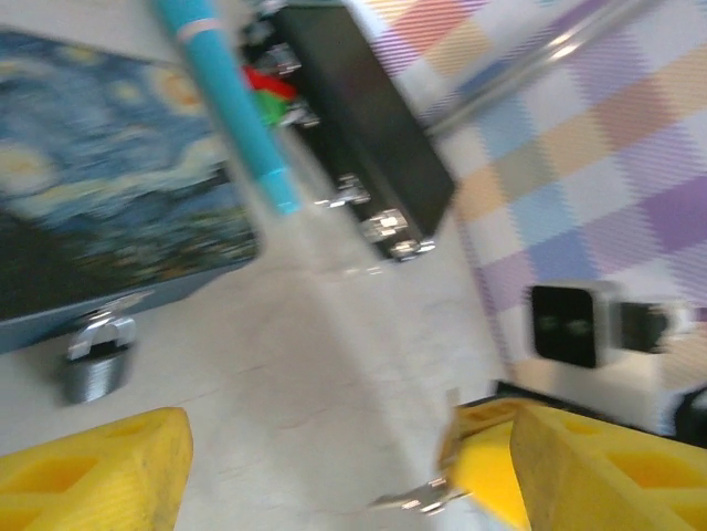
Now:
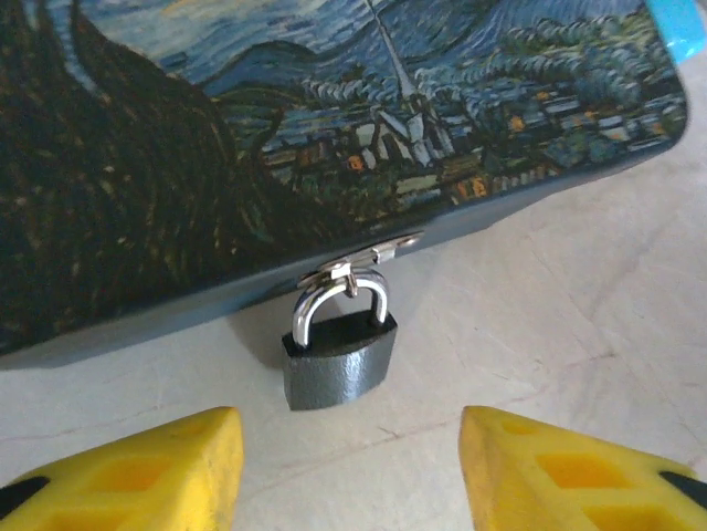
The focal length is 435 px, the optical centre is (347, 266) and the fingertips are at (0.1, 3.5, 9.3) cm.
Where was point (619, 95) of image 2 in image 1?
[232, 239]
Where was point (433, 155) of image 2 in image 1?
[155, 260]
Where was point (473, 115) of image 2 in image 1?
[172, 244]
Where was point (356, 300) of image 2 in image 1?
[108, 334]
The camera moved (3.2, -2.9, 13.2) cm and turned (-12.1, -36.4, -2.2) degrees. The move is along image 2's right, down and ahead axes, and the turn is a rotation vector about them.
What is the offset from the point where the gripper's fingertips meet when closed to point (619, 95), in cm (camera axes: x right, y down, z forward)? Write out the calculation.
In image 1: (232, 239)
Lens distortion: small
With the camera's turn undone = (232, 239) rotated by (12.1, 36.4, 2.2) degrees = (525, 139)
Shift in x = 525 − 619 = -94 px
Pixels from centre = 525 − 347 = 178 px
Depth = (focal length × move right − pixels from centre × move ahead) / shift = (435 × 3.2 − 178 × 13.2) / (-94) = (1392 − 2349.6) / (-94) = -957.6 / (-94) = 10.2 cm
Right of the camera ≈ 6.5 cm
Down from the camera ≈ -4.1 cm
From the fingertips = (right, down, depth) − fingertips = (6.5, -4.1, 10.2) − (0.1, 3.5, 9.3) = (6.4, -7.6, 0.9) cm
Would closing now pinch that exact spot? no
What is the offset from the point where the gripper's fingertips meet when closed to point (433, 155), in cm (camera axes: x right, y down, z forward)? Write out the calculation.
In image 1: (155, 260)
Lens distortion: small, but the shift is too small to rely on once the turn is undone
Depth by eye ≈ 7.9 cm
Right of the camera = (x − centre x) × depth / focal length = (433 − 347) × 7.9 / 435 = 1.6 cm
Down from the camera = (y − centre y) × depth / focal length = (155 − 266) × 7.9 / 435 = -2.0 cm
From the fingertips = (right, down, depth) − fingertips = (1.6, -2.0, 7.9) − (0.1, 3.5, 9.3) = (1.5, -5.5, -1.4) cm
Would closing now pinch that exact spot? no
